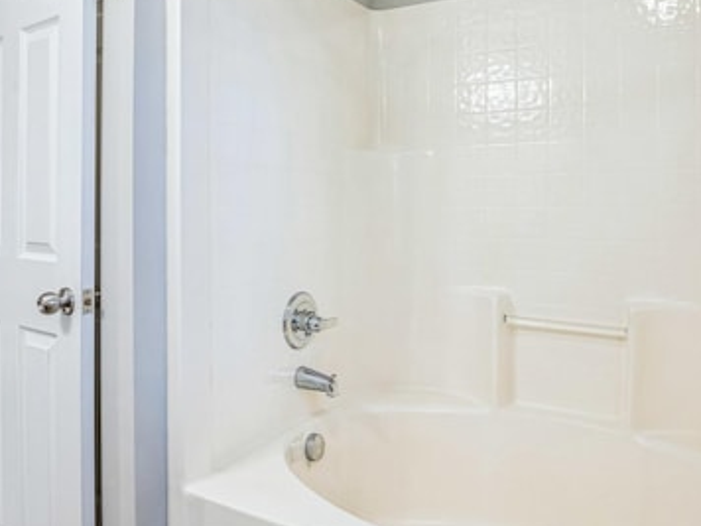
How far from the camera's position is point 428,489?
1977 mm

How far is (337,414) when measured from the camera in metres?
1.93

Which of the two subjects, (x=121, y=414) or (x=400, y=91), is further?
(x=400, y=91)

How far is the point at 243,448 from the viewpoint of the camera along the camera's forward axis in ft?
5.35

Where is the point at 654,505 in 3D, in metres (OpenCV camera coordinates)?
(0.87, 0.68, 1.67)

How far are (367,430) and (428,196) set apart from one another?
85 centimetres

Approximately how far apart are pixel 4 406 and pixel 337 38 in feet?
5.05

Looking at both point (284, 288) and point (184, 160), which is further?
point (284, 288)

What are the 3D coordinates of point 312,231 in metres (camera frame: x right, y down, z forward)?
(-0.13, -0.11, 1.89)

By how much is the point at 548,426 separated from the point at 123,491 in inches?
49.5

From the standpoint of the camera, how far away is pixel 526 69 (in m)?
1.86

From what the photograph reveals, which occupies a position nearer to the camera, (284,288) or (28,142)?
(28,142)

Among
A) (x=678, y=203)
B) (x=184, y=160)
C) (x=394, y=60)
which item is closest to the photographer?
(x=184, y=160)

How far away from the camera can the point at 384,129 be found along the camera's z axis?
2154 millimetres

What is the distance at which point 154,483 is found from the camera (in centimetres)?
147

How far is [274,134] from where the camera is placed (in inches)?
66.8

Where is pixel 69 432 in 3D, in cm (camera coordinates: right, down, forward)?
(-68, 40, 144)

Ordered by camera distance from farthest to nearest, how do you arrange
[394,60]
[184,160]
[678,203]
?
[394,60] → [678,203] → [184,160]

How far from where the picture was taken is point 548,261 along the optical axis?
1893 mm

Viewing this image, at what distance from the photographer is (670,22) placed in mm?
1635

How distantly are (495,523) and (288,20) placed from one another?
1733 mm

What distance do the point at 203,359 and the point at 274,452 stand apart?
0.35 metres

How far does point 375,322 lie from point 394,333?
9 cm
